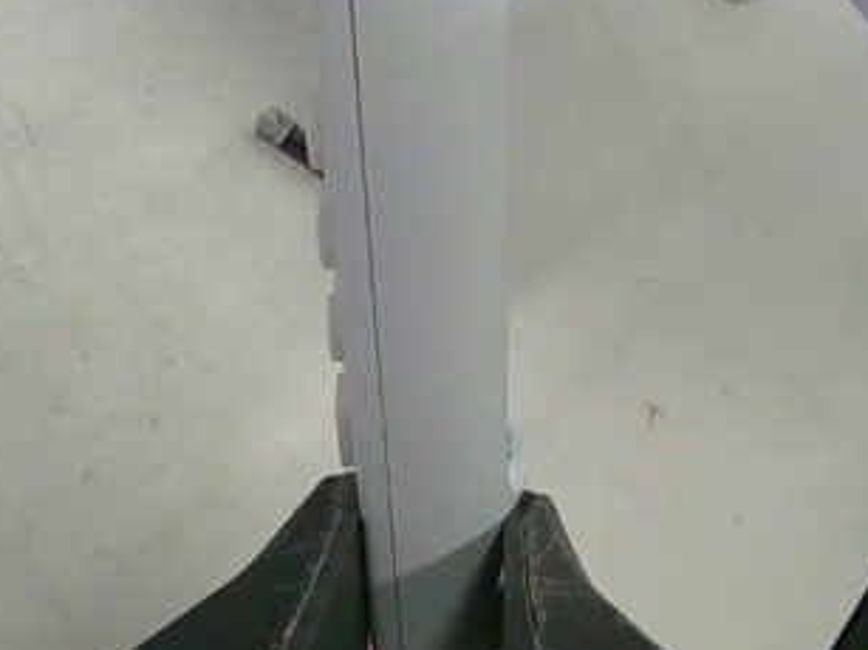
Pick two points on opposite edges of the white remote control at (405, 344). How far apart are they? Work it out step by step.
Actual size ≈ 1.8 cm
Opposite edges: (335, 344), (504, 344)
Size in the image = 504 - 335 = 169 px
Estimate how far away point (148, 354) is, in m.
0.302
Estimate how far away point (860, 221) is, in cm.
56.6
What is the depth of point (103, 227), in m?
0.313
